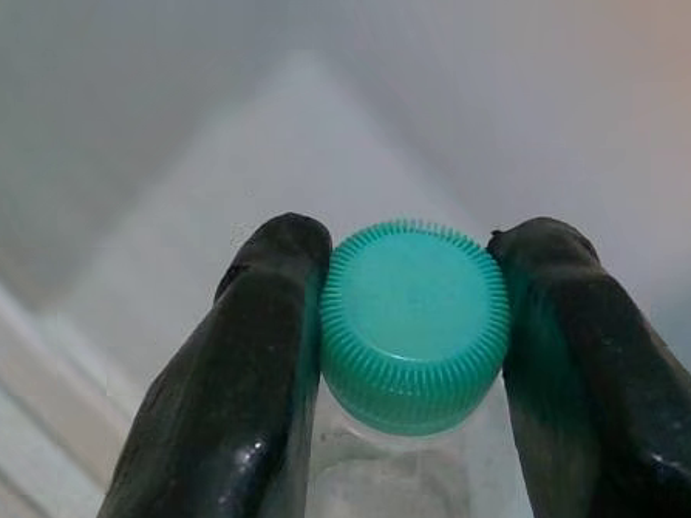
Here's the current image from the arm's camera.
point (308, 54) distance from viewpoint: 192 millimeters.
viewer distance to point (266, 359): 65 millimeters.
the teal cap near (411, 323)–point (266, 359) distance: 27 millimeters.
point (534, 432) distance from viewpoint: 82 millimeters.
